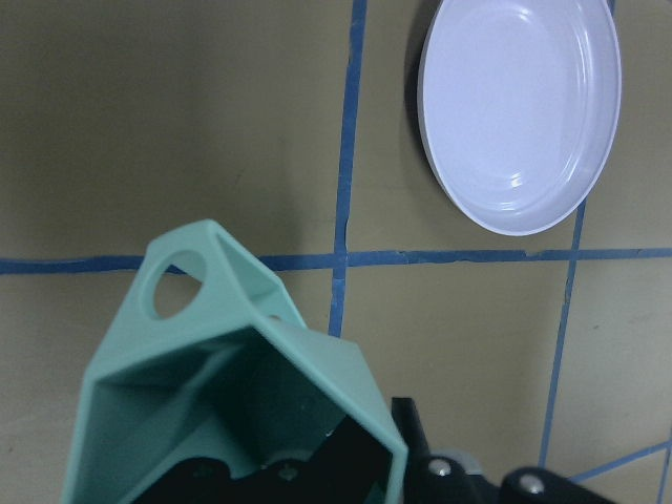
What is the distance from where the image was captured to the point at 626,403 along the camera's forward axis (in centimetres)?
53.0

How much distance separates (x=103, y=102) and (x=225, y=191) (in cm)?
7.4

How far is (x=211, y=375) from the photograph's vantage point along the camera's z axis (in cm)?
19.0

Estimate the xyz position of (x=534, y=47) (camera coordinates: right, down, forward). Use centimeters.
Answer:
(14.7, -15.5, 36.4)

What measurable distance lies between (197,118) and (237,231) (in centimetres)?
6.6

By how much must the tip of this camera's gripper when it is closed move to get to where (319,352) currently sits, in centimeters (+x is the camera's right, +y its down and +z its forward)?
(-1.8, -2.7, -1.2)

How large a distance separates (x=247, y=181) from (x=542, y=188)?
9.54 inches

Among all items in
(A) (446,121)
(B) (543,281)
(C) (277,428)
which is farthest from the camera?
(B) (543,281)

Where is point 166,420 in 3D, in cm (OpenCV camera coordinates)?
(-6.0, 5.8, 16.8)

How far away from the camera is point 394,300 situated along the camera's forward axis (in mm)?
349

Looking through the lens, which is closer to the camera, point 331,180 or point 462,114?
point 331,180

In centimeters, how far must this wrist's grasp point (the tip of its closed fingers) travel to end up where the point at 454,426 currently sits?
27.3

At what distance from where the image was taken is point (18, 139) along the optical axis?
0.736 feet

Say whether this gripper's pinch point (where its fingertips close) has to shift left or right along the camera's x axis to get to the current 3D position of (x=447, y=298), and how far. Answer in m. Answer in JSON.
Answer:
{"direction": "right", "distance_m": 0.071}

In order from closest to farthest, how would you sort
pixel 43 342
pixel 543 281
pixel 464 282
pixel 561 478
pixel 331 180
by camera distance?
1. pixel 561 478
2. pixel 43 342
3. pixel 331 180
4. pixel 464 282
5. pixel 543 281

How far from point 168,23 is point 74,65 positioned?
50 millimetres

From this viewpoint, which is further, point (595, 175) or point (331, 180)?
point (595, 175)

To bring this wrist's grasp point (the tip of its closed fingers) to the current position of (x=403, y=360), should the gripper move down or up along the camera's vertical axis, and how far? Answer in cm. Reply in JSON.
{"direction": "down", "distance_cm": 2.2}

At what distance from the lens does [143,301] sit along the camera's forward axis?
0.15 meters

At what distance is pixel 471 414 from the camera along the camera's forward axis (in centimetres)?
41.2

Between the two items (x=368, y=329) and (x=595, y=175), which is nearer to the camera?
(x=368, y=329)

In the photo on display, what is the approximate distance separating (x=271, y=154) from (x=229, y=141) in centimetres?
2.6

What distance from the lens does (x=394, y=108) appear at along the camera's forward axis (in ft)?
1.05

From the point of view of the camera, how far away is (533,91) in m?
0.37

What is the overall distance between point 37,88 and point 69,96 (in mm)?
13

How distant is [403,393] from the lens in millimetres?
371

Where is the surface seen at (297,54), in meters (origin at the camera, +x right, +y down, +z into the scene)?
(-0.024, -0.116, 0.281)
